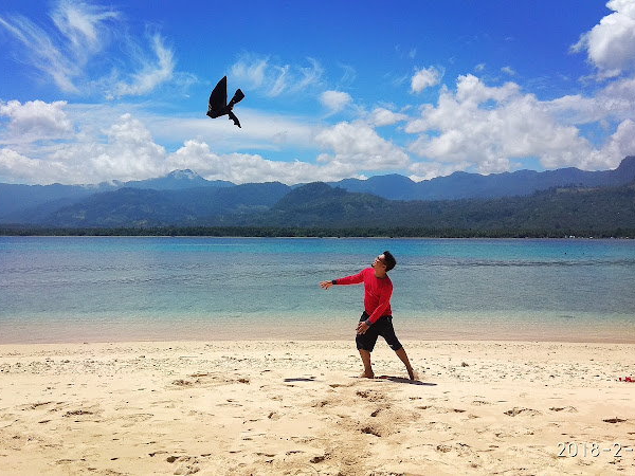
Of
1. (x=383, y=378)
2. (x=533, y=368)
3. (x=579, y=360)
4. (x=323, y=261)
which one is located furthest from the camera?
(x=323, y=261)

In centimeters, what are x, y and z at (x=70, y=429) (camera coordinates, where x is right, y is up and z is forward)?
(-296, -230, 600)

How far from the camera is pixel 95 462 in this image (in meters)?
5.12

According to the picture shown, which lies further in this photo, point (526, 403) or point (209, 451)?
point (526, 403)

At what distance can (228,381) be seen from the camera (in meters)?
8.39

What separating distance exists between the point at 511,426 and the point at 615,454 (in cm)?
109

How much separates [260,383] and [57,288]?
2926cm

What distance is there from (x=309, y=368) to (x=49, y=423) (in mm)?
5099

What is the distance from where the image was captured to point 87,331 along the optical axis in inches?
729

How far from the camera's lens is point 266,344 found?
15.6 metres

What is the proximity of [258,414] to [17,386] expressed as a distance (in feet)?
14.8

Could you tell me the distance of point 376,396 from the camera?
289 inches

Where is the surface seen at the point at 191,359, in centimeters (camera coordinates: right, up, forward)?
(-299, -287, 1190)

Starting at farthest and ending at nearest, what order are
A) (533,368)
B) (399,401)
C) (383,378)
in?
(533,368) → (383,378) → (399,401)

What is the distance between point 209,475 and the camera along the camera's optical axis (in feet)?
15.9

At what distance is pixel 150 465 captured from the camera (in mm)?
5058

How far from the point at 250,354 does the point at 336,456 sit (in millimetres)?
7905

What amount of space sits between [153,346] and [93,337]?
3464 millimetres

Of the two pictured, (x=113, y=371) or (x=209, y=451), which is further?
(x=113, y=371)

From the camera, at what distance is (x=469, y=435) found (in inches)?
228

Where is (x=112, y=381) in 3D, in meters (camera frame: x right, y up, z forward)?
(-3.52, -2.47, 8.62)

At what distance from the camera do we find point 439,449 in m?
5.42
